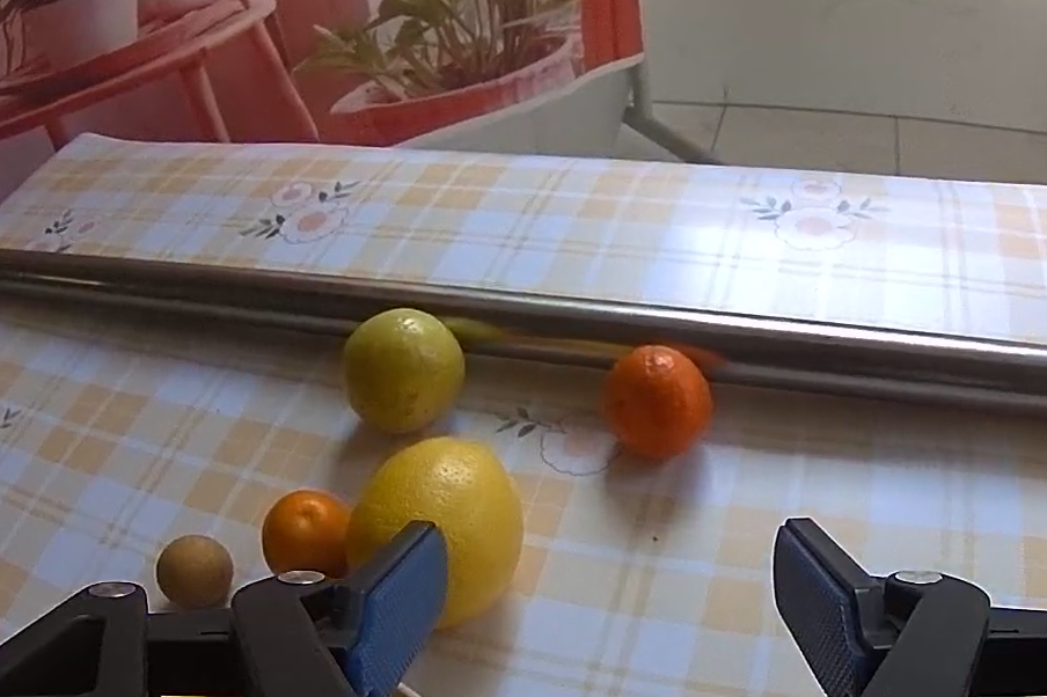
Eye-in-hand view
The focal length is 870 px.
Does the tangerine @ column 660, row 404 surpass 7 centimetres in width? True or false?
False.
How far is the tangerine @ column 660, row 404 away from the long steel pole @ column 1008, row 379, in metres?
0.130 metres.
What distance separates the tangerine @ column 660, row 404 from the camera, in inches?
11.8 inches.
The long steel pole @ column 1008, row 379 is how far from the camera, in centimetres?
29.9 centimetres.
